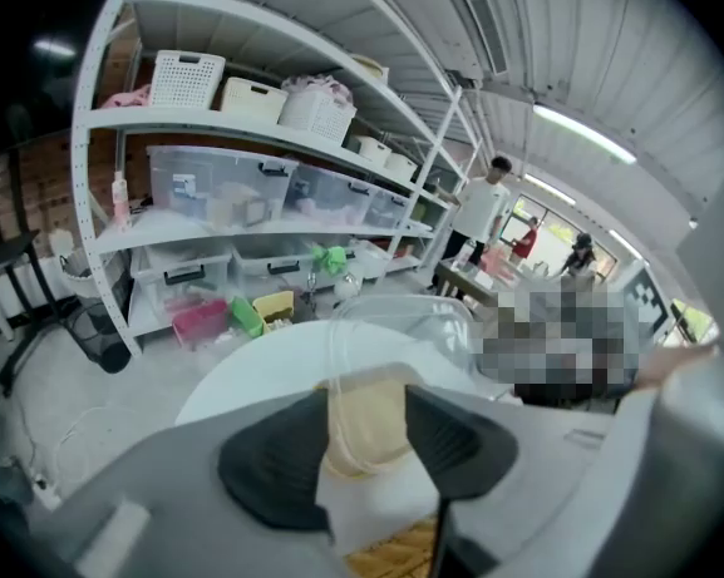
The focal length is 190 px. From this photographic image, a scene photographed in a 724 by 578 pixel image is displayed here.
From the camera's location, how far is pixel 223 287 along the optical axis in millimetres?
821

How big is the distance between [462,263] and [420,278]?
1.450m

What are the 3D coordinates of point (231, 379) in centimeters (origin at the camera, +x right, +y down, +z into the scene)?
(-17.0, 11.6, 20.3)

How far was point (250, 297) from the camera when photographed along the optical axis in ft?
3.028

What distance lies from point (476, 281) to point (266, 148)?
1599mm

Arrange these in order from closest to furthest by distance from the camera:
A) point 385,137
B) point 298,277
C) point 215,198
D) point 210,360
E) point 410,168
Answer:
point 215,198 < point 210,360 < point 298,277 < point 410,168 < point 385,137

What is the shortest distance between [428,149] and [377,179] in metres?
0.575

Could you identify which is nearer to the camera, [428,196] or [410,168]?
[410,168]

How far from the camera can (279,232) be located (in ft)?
2.852

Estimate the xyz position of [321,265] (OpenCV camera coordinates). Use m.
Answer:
(-0.244, -0.146, 1.137)

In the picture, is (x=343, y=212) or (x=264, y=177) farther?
(x=343, y=212)

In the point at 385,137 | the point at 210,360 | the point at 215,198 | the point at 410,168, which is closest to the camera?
the point at 215,198

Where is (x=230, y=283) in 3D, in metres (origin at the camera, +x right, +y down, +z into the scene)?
(-0.657, -0.029, 0.838)

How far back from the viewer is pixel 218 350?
744mm

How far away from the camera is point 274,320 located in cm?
101.8

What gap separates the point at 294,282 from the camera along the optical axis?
3.623ft

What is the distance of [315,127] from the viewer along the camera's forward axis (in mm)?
681

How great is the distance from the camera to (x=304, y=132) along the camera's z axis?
0.682 meters

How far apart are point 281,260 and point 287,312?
34.8 centimetres

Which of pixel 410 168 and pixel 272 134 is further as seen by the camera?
pixel 410 168

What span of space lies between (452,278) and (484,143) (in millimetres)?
3658

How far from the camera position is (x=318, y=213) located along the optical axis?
1.059 meters

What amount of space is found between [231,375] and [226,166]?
0.618 metres
